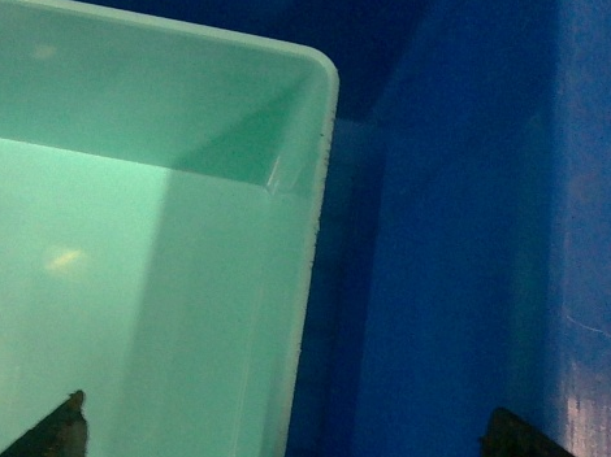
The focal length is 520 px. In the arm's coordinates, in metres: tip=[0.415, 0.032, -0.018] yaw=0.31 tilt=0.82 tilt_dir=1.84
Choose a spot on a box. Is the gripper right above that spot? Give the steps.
Box: pixel (73, 174)
Where the gripper would land: (266, 425)
Gap right in the picture ≈ -0.084 m
Gap up in the picture ≈ 0.119 m
Picture right, in the arm's axes = (cos(yaw), sin(yaw)) = (cos(0.31), sin(0.31)) = (0.952, 0.305)
Picture up, in the arm's axes = (-sin(yaw), cos(yaw)) = (-0.305, 0.952)
Move = gap right × picture right + gap up × picture up = -0.084 × (0.952, 0.305) + 0.119 × (-0.305, 0.952) = (-0.116, 0.088) m
Target = tip + move = (0.415, 0.032) + (-0.116, 0.088) = (0.299, 0.120) m
Distance to move = √((-0.116)² + 0.088²) = 0.146 m
Lined up (within 0.02 m)? 0.146 ≥ 0.02, so no
